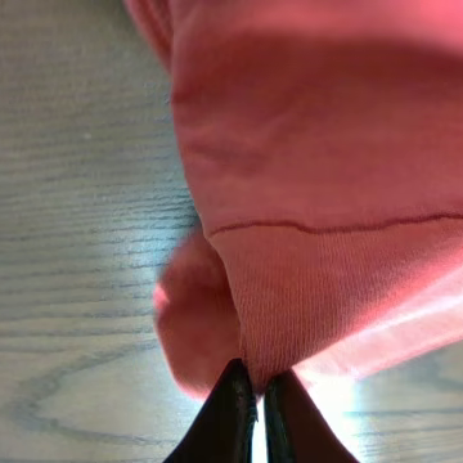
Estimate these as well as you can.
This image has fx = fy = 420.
[INFO] axial distance tip to the red T-shirt at pixel <398, 193>: 8.5 cm
[INFO] claw alignment to the red T-shirt at pixel <398, 193>: 5.6 cm to the right; 1.3 cm up
